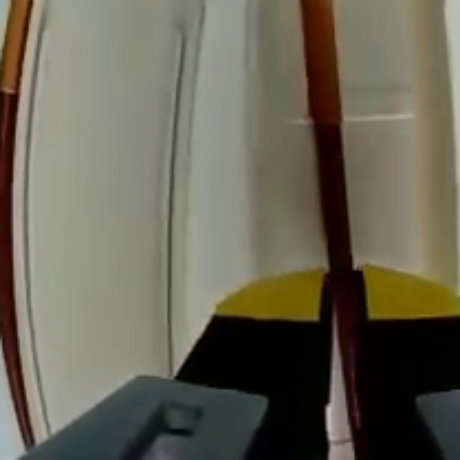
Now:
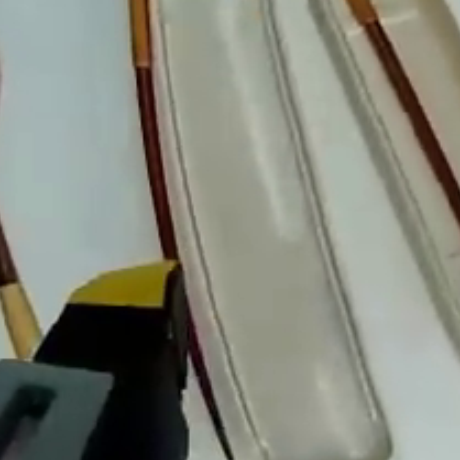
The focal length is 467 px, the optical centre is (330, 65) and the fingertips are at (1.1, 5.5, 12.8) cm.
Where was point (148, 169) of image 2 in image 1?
out of view
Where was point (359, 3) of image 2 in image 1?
[320, 62]
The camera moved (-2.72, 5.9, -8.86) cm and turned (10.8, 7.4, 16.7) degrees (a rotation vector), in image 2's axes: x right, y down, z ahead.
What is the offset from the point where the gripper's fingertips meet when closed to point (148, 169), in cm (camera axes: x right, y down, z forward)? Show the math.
In image 1: out of view, so can't triangulate
Depth ≈ 17.9 cm
Right of the camera ≈ -7.5 cm
Down from the camera ≈ 4.3 cm
Offset = (right, down, depth) - fingertips = (-7.5, 4.3, 17.9) - (1.1, 5.5, 12.8) = (-8.6, -1.2, 5.1) cm
Between the fingers? no
